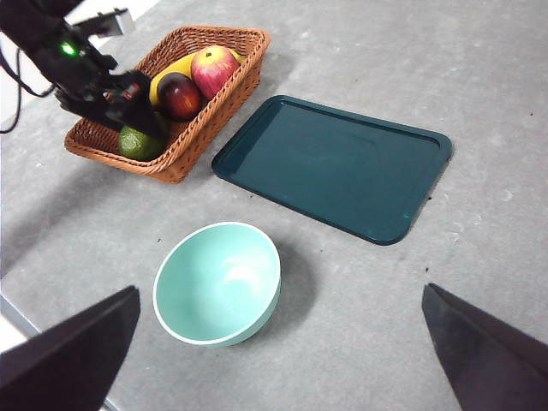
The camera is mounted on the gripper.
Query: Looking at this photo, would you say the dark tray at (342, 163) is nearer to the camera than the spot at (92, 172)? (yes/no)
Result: yes
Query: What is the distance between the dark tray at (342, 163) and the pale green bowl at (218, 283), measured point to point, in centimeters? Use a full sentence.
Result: The distance from the dark tray at (342, 163) to the pale green bowl at (218, 283) is 20.2 centimeters.
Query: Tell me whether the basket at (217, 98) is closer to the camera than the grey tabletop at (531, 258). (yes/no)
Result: no
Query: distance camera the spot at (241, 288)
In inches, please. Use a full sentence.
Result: Along the camera's viewing axis, the spot at (241, 288) is 15.6 inches out.
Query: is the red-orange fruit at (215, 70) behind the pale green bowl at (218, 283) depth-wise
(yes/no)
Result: yes
